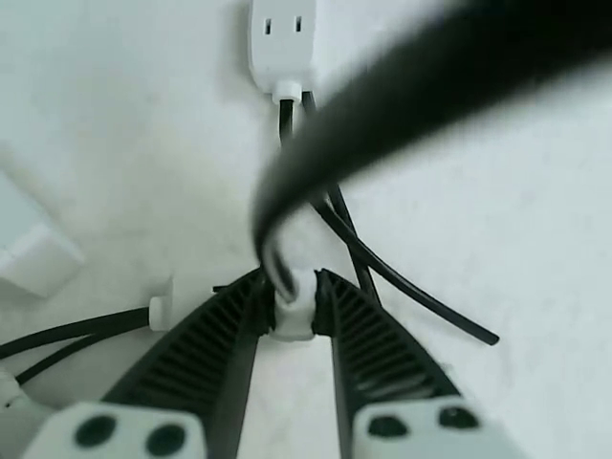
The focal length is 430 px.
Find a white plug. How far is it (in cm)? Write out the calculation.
Location: (283, 24)
Edge pixels: (250, 51), (314, 51)
Span in pixels = 314 - 250 = 64 px
Actual span ~ 2.4 cm
Distance = focal length * actual span / span in pixels = 430 * 2.4 / 64 = 16.1 cm
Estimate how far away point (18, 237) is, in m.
0.123
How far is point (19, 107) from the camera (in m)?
0.168
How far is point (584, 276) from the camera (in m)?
0.166
